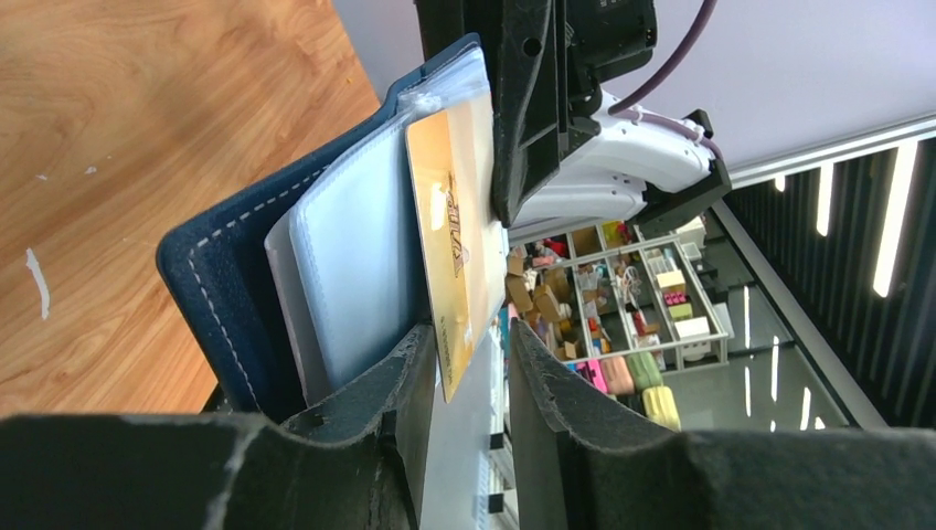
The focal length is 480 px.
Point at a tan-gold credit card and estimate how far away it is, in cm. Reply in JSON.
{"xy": [446, 148], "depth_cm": 14.5}
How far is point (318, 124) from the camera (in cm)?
51.6
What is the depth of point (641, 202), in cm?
52.6
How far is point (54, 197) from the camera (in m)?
0.24
